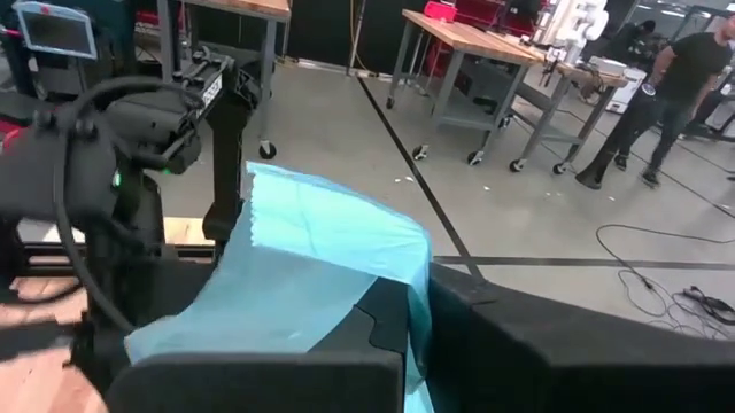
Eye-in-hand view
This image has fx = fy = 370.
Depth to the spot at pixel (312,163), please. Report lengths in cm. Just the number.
275.4

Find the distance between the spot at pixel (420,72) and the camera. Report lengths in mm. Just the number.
4297

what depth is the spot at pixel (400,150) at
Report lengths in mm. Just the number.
3271

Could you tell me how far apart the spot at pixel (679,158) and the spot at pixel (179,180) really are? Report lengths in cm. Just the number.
594.1

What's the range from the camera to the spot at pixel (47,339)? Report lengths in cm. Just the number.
24.4

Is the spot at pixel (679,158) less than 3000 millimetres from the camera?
No

